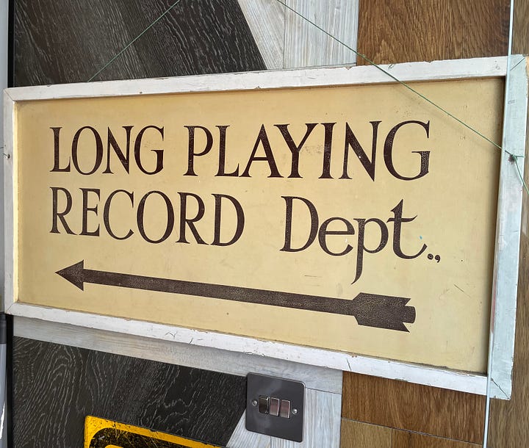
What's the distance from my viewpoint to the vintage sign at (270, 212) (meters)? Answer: roughly 0.896 m
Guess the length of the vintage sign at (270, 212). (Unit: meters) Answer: roughly 0.670 m
